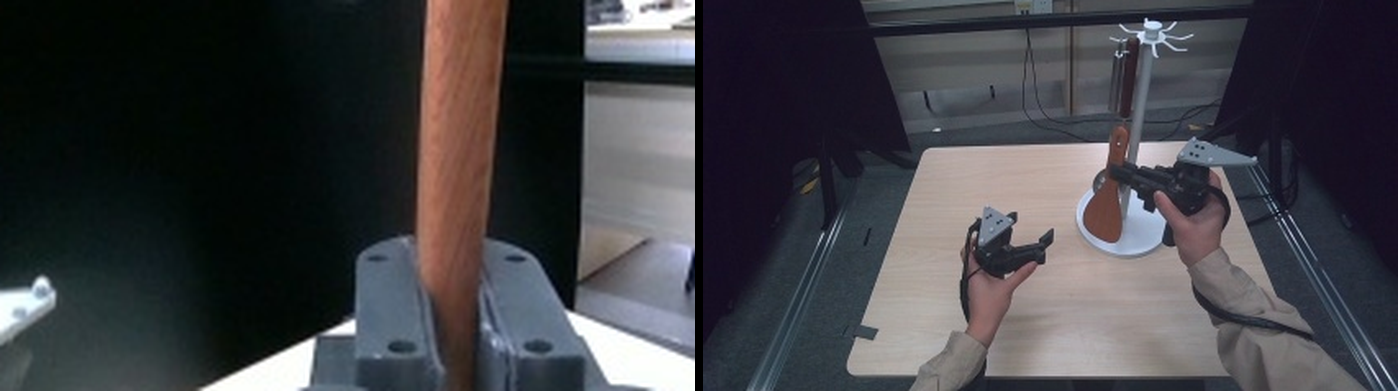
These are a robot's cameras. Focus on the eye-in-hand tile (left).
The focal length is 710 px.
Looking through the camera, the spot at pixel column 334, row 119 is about 158.3 cm away.
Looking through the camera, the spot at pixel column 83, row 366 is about 132.0 cm away.
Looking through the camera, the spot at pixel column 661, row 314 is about 177.5 cm away.
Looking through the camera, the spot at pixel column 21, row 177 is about 122.1 cm away.
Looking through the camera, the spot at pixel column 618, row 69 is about 119.4 cm away.
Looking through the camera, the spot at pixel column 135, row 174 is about 134.1 cm away.
